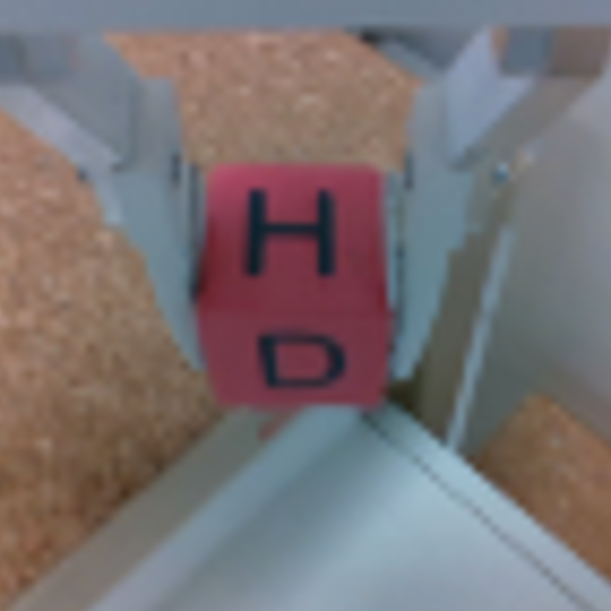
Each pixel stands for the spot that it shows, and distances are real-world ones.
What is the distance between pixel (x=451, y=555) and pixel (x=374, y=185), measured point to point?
They're about 203 mm apart.
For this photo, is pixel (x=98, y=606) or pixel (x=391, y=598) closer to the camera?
The nearer one is pixel (x=98, y=606).
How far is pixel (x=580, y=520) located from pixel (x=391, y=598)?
About 164 mm, straight-line.
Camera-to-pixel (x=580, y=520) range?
I'd say 459 mm.
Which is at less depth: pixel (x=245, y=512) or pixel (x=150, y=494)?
Pixel (x=150, y=494) is in front.
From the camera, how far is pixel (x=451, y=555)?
Roughly 343 mm.
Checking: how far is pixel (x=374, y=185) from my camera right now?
About 184 mm.
